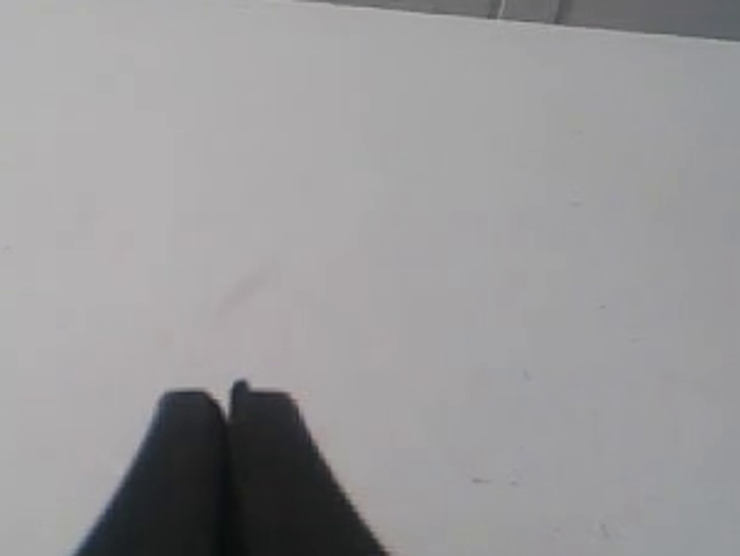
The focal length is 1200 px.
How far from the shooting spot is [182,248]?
0.474 metres

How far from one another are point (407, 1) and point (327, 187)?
67.5cm

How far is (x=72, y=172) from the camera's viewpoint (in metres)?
0.511

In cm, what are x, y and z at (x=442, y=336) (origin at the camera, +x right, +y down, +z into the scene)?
(2.6, 2.1, 45.6)

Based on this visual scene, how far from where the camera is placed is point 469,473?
395 mm

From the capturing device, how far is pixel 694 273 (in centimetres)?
52.8

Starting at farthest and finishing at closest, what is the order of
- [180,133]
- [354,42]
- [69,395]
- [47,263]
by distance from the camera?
[354,42], [180,133], [47,263], [69,395]

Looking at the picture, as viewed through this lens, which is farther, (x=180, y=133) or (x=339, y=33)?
(x=339, y=33)

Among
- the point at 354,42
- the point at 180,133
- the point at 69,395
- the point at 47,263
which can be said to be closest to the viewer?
the point at 69,395

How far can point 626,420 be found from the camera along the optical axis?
1.423 feet

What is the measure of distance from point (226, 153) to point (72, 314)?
15.1 centimetres

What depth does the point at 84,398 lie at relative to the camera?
1.274 feet

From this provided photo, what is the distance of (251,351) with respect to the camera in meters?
0.426

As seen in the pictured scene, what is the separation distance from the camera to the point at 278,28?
69.3 centimetres

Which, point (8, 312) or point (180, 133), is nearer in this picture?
point (8, 312)

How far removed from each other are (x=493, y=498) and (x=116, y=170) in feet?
0.749

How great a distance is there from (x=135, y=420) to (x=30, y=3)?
370 mm

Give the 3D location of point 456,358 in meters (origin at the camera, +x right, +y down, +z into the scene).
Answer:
(0.030, 0.028, 0.446)

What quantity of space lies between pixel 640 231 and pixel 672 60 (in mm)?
230

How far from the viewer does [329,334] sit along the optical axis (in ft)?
1.453

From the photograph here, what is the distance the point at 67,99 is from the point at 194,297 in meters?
0.175

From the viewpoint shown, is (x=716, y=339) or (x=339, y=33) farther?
(x=339, y=33)

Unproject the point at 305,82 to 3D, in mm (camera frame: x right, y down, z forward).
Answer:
(-33, -103, 630)
